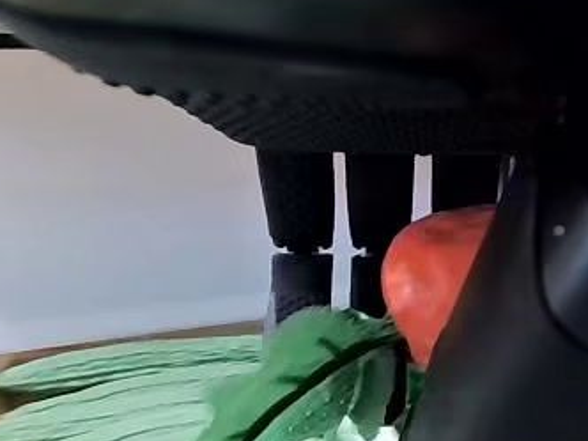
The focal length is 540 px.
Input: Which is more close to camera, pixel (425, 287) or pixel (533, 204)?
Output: pixel (533, 204)
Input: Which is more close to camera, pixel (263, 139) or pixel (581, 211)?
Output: pixel (581, 211)
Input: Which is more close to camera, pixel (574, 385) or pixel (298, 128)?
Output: pixel (574, 385)
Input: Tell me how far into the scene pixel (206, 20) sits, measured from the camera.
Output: roughly 5.5 cm
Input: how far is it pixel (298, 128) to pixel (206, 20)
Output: roughly 2.9 cm
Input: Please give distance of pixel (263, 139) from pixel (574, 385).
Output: roughly 5.9 cm
